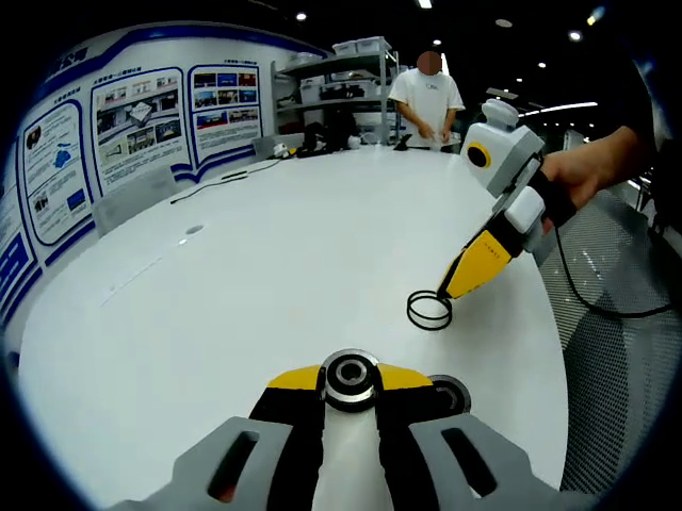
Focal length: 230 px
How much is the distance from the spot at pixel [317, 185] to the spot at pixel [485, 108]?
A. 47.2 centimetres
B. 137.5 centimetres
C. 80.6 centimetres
A
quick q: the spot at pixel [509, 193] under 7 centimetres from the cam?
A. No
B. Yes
A
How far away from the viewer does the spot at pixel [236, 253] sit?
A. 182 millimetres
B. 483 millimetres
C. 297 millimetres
C
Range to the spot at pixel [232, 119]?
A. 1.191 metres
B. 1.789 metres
B
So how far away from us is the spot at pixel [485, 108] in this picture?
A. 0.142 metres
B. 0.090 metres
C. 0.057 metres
A
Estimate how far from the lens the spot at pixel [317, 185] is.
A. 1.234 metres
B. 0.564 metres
B
